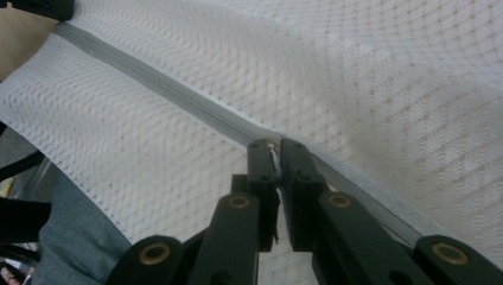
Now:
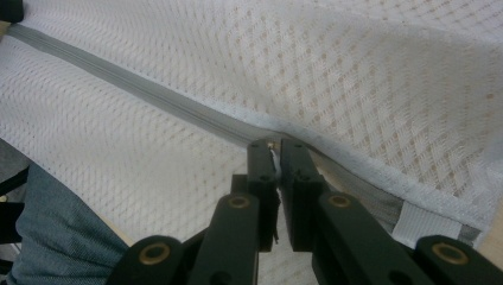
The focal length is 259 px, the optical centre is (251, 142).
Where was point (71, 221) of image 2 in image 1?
[102, 241]
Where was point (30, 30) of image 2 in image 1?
[79, 31]
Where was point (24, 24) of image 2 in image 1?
[73, 23]
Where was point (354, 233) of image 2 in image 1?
on the gripper
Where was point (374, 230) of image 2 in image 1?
on the gripper
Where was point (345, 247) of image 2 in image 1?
on the gripper
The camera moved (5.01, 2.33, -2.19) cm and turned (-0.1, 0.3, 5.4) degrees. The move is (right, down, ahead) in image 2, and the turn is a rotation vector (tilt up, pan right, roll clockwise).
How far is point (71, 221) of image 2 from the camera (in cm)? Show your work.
Match in image 1: (102, 241)
Lens distortion: small
Corrected for the turn = (102, 241) rotated by (0.1, -0.3, -5.4) degrees = (110, 254)
Disparity in x = 110 − 71 = 39 px
Pixels from centre = 110 − 251 = -141 px
Depth = (focal length × move right − pixels from centre × move ahead) / disparity = (259 × 5.01 − (-141) × (-2.19)) / 39 = (1297.59 − 308.79) / 39 = 988.8 / 39 = 25.4 cm
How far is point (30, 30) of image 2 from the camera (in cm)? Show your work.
Match in image 1: (79, 31)
Lens distortion: small
Corrected for the turn = (79, 31) rotated by (0.1, -0.3, -5.4) degrees = (67, 47)
Disparity in x = 67 − 30 = 37 px
Pixels from centre = 67 − 251 = -184 px
Depth = (focal length × move right − pixels from centre × move ahead) / disparity = (259 × 5.01 − (-184) × (-2.19)) / 37 = (1297.59 − 402.96) / 37 = 894.63 / 37 = 24.2 cm
